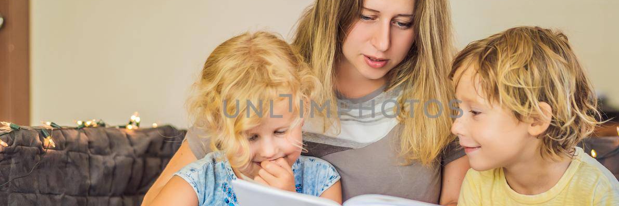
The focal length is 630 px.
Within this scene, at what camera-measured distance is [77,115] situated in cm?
273

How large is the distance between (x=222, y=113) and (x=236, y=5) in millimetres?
1321

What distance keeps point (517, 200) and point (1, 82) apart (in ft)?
7.25

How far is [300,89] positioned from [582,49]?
1.91 meters

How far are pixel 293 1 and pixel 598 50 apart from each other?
53.4 inches

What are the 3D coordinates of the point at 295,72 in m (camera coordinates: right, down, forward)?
(-0.03, -0.06, 1.24)

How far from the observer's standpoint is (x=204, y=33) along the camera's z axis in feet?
8.17

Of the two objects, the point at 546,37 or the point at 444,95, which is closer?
the point at 546,37

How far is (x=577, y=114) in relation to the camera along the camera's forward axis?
3.81 ft

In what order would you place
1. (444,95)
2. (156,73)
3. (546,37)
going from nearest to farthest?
(546,37) < (444,95) < (156,73)

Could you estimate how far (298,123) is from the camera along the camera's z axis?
1189 mm

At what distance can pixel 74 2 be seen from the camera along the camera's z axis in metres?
2.72

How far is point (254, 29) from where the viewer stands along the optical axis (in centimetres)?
245

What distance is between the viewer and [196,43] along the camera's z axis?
2.50m

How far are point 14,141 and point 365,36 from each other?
0.74 m

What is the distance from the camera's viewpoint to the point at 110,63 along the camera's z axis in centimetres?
266

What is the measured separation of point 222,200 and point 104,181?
374 mm

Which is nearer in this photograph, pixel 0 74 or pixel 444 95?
pixel 444 95

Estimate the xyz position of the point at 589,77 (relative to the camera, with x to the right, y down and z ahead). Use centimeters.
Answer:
(57, -5, 126)

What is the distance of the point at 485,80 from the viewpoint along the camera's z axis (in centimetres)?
115

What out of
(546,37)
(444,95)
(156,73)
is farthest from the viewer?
(156,73)

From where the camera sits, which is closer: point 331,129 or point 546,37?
point 546,37

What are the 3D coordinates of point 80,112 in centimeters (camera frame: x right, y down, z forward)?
(-96, 4, 272)
